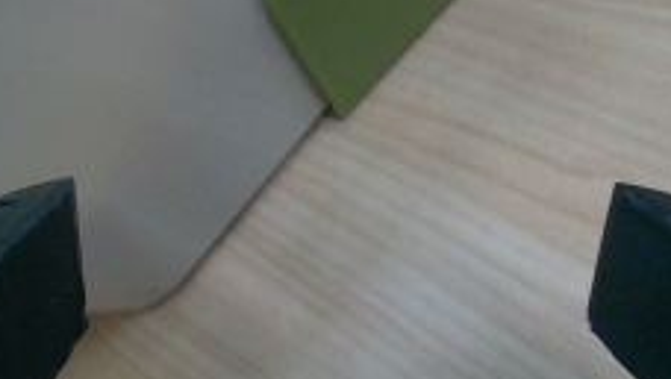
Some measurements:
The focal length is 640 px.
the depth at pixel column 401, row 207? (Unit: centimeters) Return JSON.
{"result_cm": 18.7}

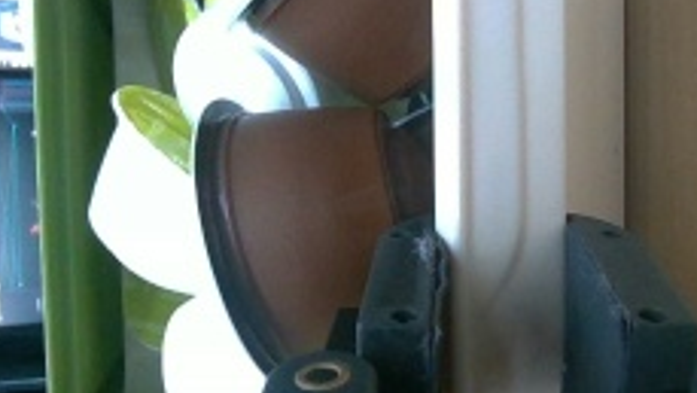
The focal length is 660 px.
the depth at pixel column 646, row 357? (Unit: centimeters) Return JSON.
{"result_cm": 6.8}

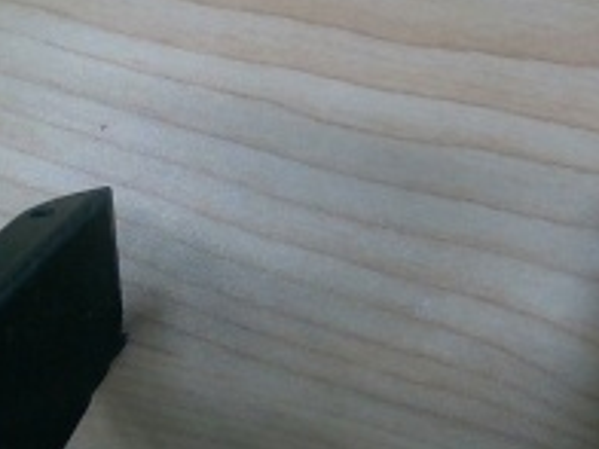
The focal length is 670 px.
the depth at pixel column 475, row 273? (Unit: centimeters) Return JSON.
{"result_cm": 10.4}

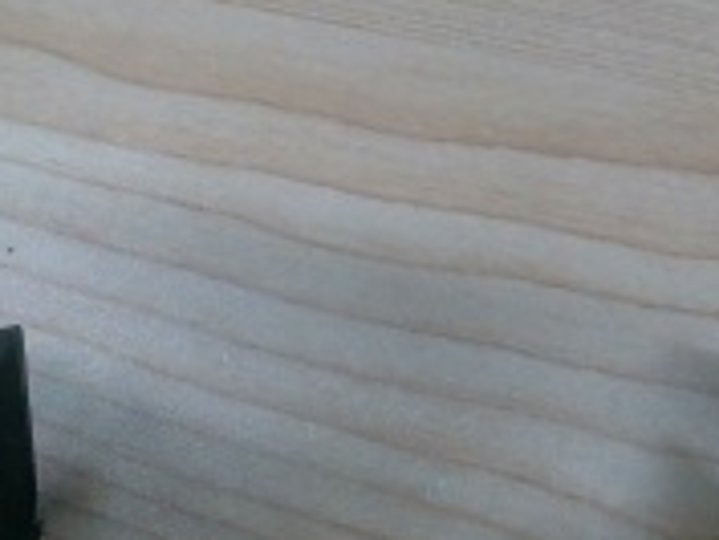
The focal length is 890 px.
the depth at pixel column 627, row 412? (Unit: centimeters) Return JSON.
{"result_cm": 10.8}

